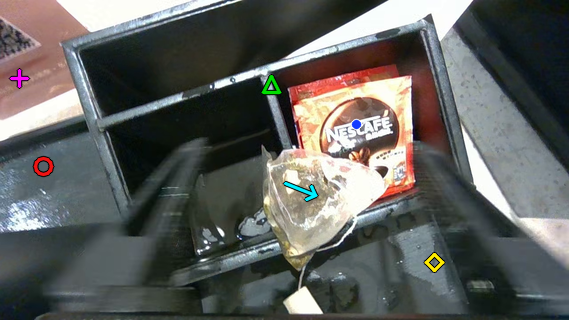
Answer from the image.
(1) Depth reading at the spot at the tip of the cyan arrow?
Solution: 11.8 centimeters
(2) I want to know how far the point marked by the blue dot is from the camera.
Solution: 15.9 centimeters
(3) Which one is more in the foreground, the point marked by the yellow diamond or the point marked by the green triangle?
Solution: The point marked by the green triangle
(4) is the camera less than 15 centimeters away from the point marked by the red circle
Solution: No
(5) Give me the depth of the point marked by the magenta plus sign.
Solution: 18.4 centimeters
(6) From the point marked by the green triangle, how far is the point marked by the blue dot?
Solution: 5.4 centimeters
